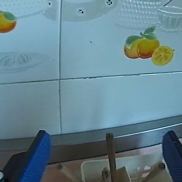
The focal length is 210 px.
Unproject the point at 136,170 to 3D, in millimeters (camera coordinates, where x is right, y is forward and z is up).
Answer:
(70, 304, -126)

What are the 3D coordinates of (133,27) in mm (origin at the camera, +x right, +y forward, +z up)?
(65, 304, 96)

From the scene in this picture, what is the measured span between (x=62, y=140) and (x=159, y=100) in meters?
0.201

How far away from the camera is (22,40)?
270 millimetres

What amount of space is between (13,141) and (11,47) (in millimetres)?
166

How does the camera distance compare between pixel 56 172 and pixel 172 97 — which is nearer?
pixel 56 172

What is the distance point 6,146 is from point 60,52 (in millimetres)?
186

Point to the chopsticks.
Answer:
(111, 163)

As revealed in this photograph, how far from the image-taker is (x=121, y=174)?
29.0 cm

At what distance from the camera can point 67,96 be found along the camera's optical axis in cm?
33.4

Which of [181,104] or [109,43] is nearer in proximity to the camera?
[109,43]

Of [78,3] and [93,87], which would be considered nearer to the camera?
[78,3]

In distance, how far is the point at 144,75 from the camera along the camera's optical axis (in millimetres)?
355

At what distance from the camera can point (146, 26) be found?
0.308 m

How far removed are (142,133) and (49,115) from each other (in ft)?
0.590

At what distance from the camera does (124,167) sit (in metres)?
0.295

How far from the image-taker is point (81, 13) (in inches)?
10.75

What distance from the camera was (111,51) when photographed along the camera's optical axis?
0.315 meters
